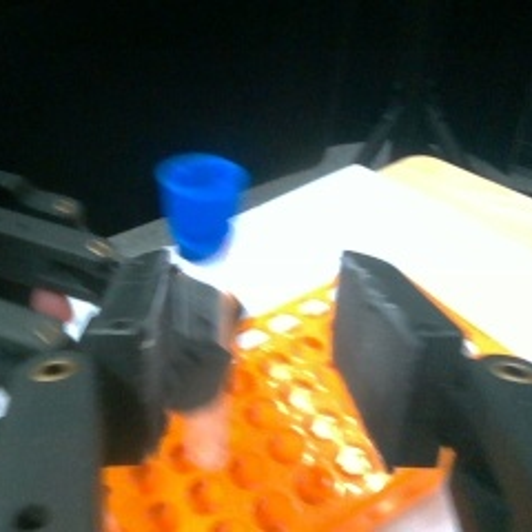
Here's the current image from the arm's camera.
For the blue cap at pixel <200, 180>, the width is 1.5 centimeters.
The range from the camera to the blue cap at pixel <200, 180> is 9.7 centimeters.
